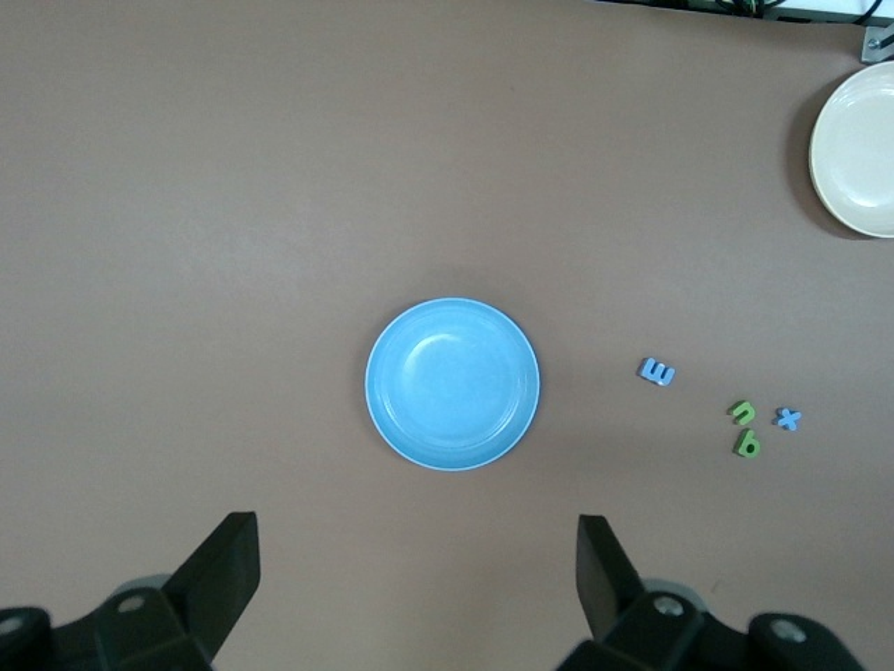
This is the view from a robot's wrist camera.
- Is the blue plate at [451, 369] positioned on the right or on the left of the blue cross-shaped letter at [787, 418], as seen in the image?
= left
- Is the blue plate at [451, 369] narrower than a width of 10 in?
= yes
